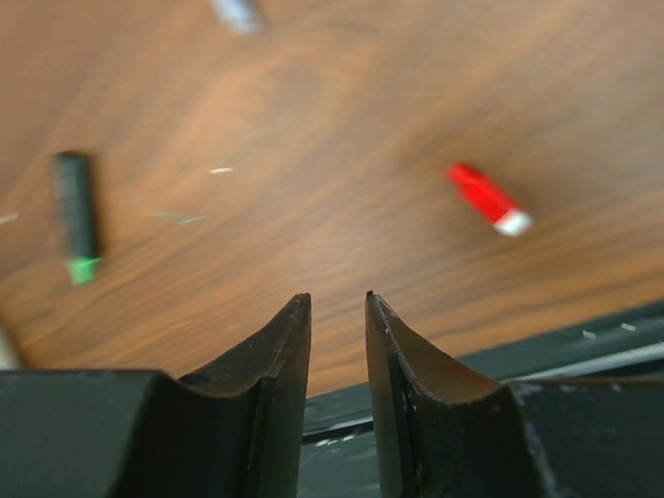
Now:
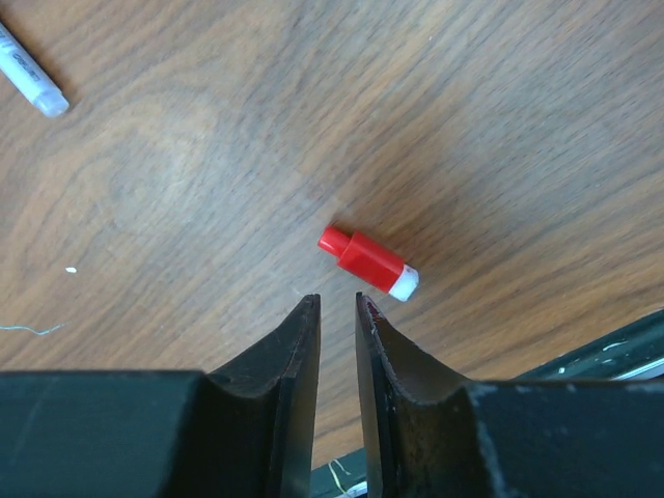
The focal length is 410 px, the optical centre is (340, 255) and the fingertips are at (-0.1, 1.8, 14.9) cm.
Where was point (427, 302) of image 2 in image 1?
[525, 239]
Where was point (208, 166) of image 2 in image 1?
[359, 95]
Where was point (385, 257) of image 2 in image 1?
[496, 195]
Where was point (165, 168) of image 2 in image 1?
[323, 93]
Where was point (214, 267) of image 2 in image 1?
[343, 182]
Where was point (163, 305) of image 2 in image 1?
[290, 210]
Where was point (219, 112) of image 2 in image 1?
[378, 51]
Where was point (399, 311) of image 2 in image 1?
[498, 244]
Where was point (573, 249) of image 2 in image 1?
out of view
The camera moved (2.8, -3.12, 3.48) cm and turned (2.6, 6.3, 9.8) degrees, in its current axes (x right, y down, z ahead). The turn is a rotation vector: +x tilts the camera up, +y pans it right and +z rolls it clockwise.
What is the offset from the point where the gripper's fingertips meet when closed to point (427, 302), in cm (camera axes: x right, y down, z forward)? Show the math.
Match in image 1: (525, 239)
Lens distortion: small
Without the rotation = (525, 239) rotated by (-2.6, -6.3, -9.8) degrees = (469, 232)
Disparity in y = 232 − 302 = -70 px
Pixels from centre = 232 − 255 = -23 px
Depth = (focal length × move down − pixels from centre × move ahead) / disparity = (410 × (-3.12) − (-23) × 3.48) / (-70) = (-1279.2 − (-80.04)) / (-70) = -1199.16 / (-70) = 17.1 cm
Right of the camera = (x − centre x) × depth / focal length = (427 − 340) × 17.1 / 410 = 3.6 cm
Down from the camera = (y − centre y) × depth / focal length = (302 − 255) × 17.1 / 410 = 2.0 cm
From the fingertips = (right, down, depth) − fingertips = (3.6, 2.0, 17.1) − (-0.1, 1.8, 14.9) = (3.7, 0.2, 2.2) cm
Between the fingers? maybe
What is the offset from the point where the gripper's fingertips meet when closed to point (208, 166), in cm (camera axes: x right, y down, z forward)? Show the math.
Match in image 1: (359, 95)
Lens distortion: small
Without the rotation = (359, 95) rotated by (-2.6, -6.3, -9.8) degrees = (288, 118)
Disparity in x = 288 − 208 = 80 px
Pixels from centre = 288 − 340 = -52 px
Depth = (focal length × move right − pixels from centre × move ahead) / disparity = (410 × 2.8 − (-52) × 3.48) / 80 = (1148 − (-180.96)) / 80 = 1328.96 / 80 = 16.6 cm
Right of the camera = (x − centre x) × depth / focal length = (208 − 340) × 16.6 / 410 = -5.3 cm
Down from the camera = (y − centre y) × depth / focal length = (166 − 255) × 16.6 / 410 = -3.6 cm
From the fingertips = (right, down, depth) − fingertips = (-5.3, -3.6, 16.6) − (-0.1, 1.8, 14.9) = (-5.2, -5.4, 1.7) cm
Between the fingers? no
